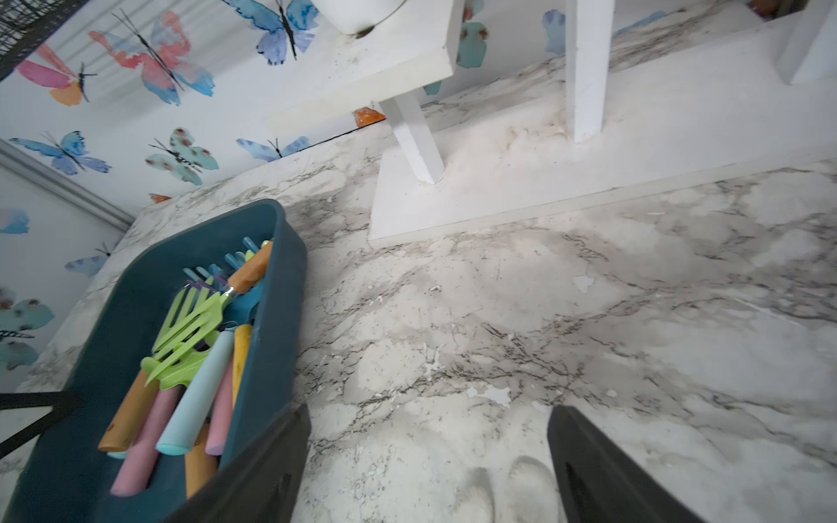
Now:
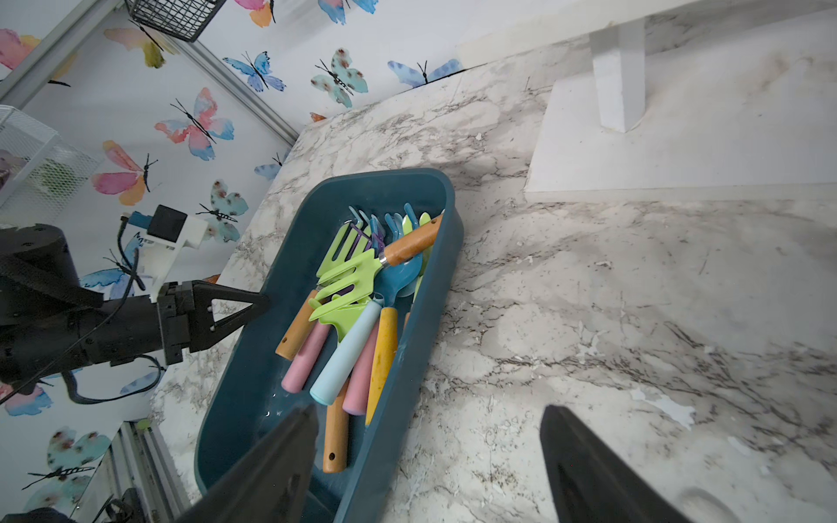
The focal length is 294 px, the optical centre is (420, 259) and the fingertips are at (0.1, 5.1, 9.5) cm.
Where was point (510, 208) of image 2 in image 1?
[360, 257]
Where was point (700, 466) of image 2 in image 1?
[520, 435]
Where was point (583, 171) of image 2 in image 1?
[410, 216]
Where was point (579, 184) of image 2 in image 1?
[409, 226]
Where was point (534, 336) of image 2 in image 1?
[389, 368]
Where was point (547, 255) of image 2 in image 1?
[393, 291]
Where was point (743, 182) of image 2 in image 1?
[507, 209]
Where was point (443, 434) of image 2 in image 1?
[311, 511]
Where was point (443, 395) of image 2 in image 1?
[309, 464]
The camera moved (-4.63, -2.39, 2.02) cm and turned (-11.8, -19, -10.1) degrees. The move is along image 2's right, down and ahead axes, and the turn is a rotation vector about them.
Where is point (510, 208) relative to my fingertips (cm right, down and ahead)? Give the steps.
Same point in image 1: (360, 257)
Lens distortion: small
Corrected for the turn = (360, 257) rotated by (11.8, 19, 10.1) degrees = (465, 194)
Disparity in x = 465 - 510 = -45 px
Pixels from centre = 465 - 420 = 45 px
Depth = (focal length · move right - pixels from centre · move ahead) / disparity = (294 · (-4.63) - 45 · 2.02) / (-45) = (-1361.22 - 90.9) / (-45) = -1452.12 / (-45) = 32.3 cm
Right of the camera ≈ 9.9 cm
Down from the camera ≈ -5.2 cm
From the fingertips = (right, down, depth) - fingertips = (9.9, -5.2, 32.3) - (0.1, 5.1, 9.5) = (9.8, -10.3, 22.8) cm
Between the fingers? no
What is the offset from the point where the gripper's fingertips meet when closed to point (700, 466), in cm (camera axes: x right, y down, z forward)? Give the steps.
Same point in image 1: (520, 435)
Lens distortion: small
Corrected for the turn = (520, 435) rotated by (11.8, 19, 10.1) degrees = (596, 405)
Disparity in x = 596 - 700 = -104 px
Pixels from centre = 596 - 420 = 176 px
Depth = (focal length · move right - pixels from centre · move ahead) / disparity = (294 · (-4.63) - 176 · 2.02) / (-104) = (-1361.22 - 355.52) / (-104) = -1716.74 / (-104) = 16.5 cm
Right of the camera ≈ 15.8 cm
Down from the camera ≈ 10.9 cm
From the fingertips = (right, down, depth) - fingertips = (15.8, 10.9, 16.5) - (0.1, 5.1, 9.5) = (15.7, 5.8, 7.0) cm
Between the fingers? no
